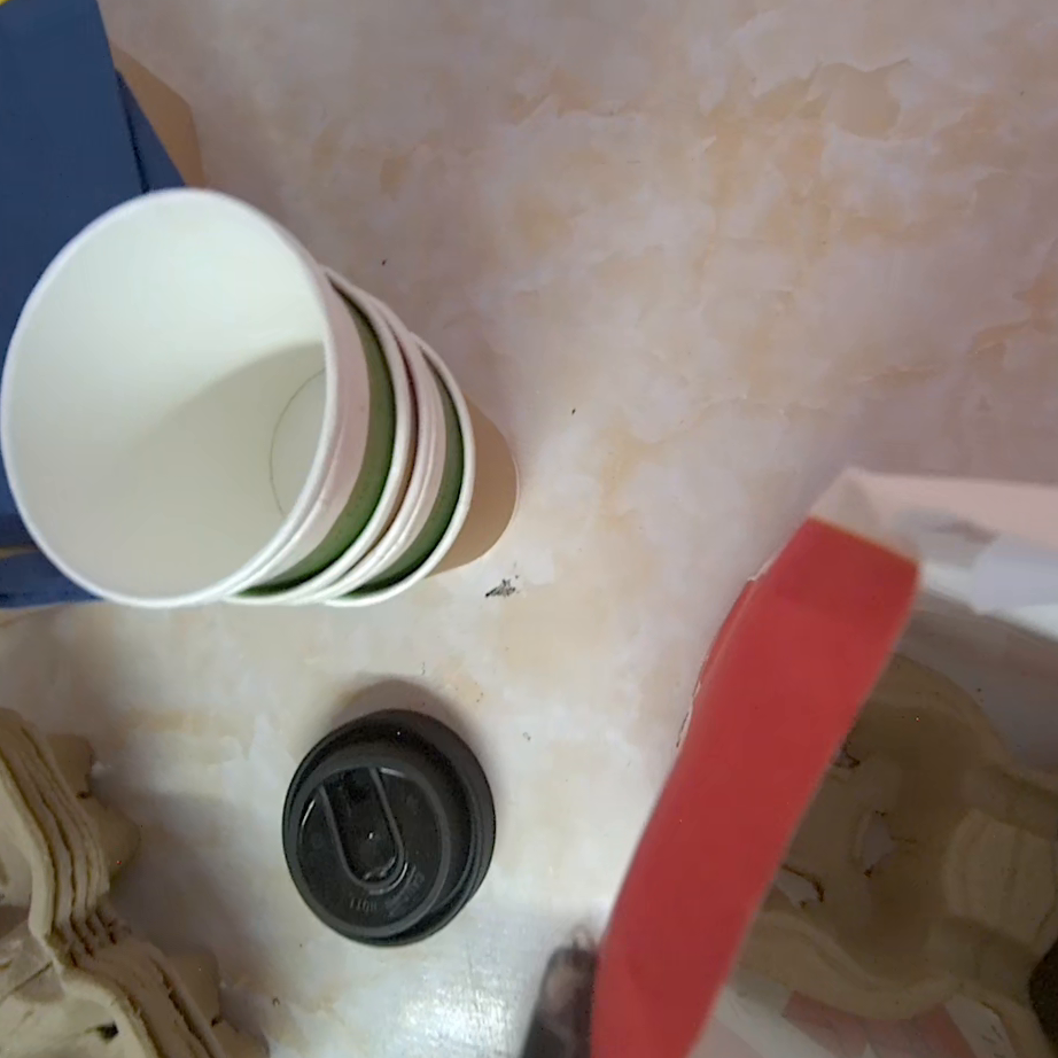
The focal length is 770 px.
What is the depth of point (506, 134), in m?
0.338
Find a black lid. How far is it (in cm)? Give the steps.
Position in the image: (386, 809)
Edges: (340, 729), (439, 927)
Span in pixels = sqrt((439 - 340)**2 + (927 - 729)**2) = 221 px
Actual span ~ 8.6 cm
Distance = focal length * actual span / span in pixels = 770 * 8.6 / 221 = 30.0 cm
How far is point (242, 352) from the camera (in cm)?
22.7
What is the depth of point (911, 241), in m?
0.303
